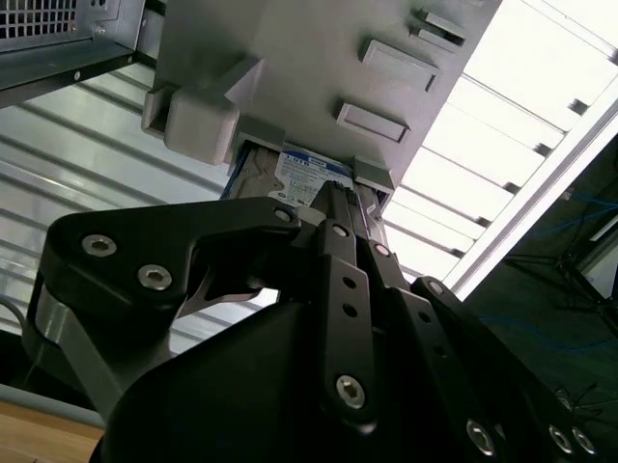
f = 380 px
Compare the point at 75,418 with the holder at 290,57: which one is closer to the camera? the holder at 290,57
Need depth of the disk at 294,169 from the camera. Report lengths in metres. 0.274 metres
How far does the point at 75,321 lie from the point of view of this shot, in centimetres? 7.2 centimetres
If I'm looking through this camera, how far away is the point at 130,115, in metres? 0.317 metres
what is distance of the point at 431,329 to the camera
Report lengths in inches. 3.6 inches
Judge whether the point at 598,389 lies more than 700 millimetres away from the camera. yes
